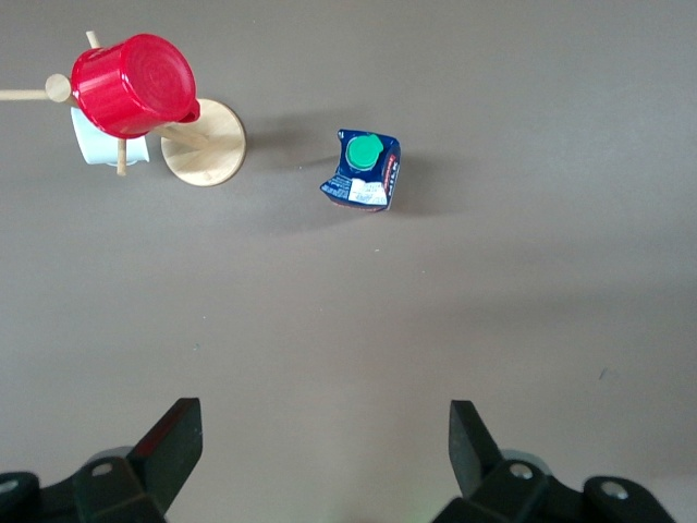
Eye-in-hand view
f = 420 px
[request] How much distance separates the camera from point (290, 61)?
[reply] The z-distance from the camera to point (290, 61) is 59 cm.
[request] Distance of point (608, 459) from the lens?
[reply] From the viewpoint of this photo, point (608, 459) is 64 cm away.
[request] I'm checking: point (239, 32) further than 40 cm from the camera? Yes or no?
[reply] yes
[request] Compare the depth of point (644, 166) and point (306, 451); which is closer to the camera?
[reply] Depth-wise, of point (644, 166) and point (306, 451), the nearer is point (644, 166).
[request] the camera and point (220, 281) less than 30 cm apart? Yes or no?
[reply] no
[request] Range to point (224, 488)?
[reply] Point (224, 488) is at a depth of 69 cm.
